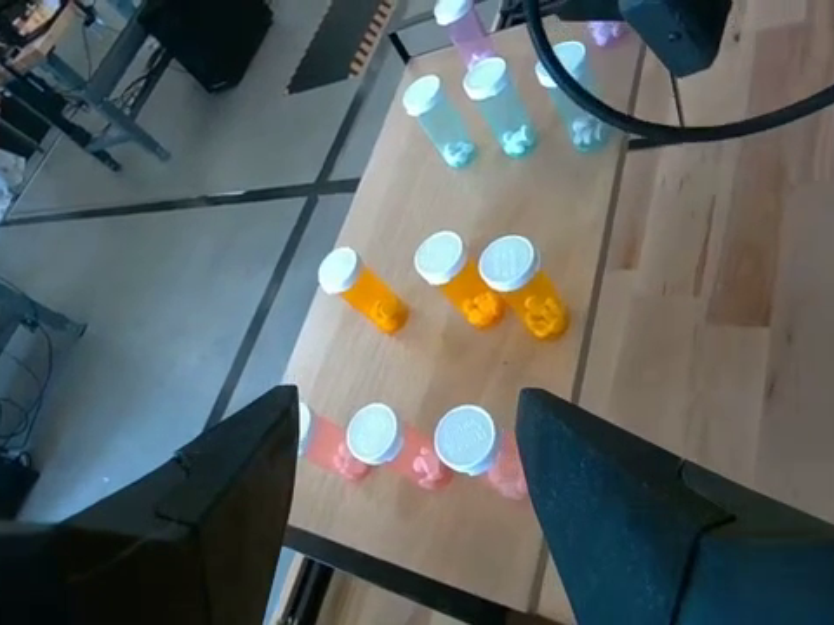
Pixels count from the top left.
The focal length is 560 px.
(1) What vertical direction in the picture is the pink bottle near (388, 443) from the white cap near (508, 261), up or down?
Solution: down
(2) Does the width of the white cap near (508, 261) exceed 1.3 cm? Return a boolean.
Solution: True
